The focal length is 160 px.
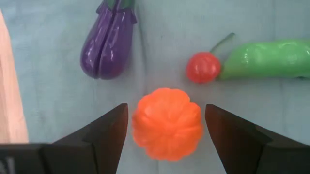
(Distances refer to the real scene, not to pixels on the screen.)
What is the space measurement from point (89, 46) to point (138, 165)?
100 mm

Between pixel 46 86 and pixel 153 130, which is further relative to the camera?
pixel 46 86

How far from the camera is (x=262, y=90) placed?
0.13 meters

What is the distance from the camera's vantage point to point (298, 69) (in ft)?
0.35

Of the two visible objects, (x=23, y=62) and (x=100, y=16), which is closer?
(x=100, y=16)

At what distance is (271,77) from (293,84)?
0.060ft

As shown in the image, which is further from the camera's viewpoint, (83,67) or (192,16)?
(192,16)

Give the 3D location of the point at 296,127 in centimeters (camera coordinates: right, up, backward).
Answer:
(11.3, -3.3, -12.6)

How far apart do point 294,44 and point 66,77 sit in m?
0.17

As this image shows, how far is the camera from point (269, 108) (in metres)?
0.13

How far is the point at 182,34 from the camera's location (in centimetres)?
13.0

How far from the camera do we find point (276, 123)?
12.6 centimetres

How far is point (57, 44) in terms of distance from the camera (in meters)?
0.13

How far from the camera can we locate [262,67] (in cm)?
10.7

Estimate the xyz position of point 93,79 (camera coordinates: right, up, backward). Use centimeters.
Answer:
(-5.2, 0.6, -13.2)

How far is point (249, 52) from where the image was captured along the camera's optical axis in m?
0.11

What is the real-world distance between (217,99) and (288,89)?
5.7cm
